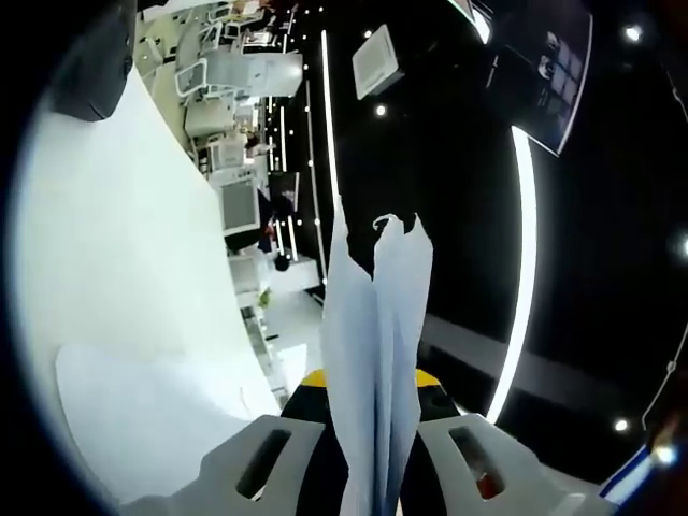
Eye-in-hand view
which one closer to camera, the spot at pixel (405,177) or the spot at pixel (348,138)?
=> spot at pixel (405,177)
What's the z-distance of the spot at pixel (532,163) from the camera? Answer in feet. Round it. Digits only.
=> 5
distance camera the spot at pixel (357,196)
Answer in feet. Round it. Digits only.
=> 13
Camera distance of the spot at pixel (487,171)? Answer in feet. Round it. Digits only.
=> 6
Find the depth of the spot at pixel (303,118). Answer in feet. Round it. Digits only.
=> 18
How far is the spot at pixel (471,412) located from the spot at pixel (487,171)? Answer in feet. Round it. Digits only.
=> 10
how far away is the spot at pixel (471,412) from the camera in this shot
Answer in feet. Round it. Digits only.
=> 8
